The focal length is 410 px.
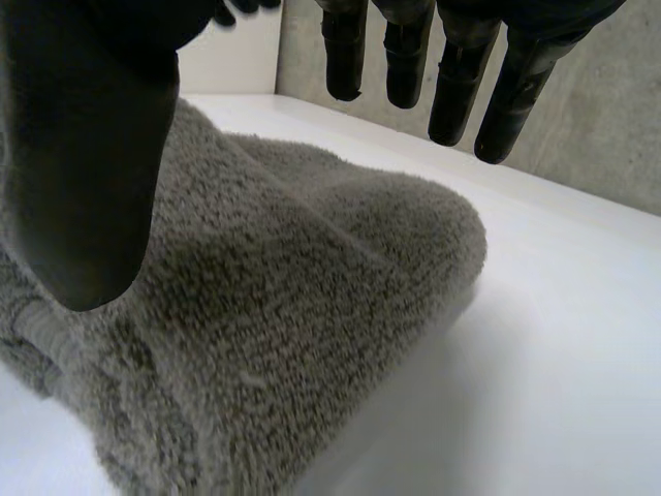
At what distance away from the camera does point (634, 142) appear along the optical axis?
52.0 centimetres

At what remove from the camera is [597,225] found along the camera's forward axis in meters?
0.461

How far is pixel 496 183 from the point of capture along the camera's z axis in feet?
1.795

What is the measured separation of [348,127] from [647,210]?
1.493 feet

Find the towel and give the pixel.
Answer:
(269,311)

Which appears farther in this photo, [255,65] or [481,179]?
[255,65]

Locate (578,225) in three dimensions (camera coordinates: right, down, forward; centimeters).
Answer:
(28.3, -2.1, 45.3)

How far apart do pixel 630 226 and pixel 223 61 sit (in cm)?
72.0

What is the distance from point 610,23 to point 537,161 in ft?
0.613

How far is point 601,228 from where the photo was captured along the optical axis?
1.499 feet

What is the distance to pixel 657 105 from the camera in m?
0.496

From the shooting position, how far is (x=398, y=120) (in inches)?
29.02

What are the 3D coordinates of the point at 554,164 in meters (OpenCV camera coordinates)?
(0.331, -0.116, 0.588)

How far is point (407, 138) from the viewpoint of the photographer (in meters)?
0.698

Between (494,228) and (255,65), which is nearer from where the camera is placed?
(494,228)

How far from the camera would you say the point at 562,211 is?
487 mm

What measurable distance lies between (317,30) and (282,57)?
0.111 metres

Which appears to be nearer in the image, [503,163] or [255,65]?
[503,163]
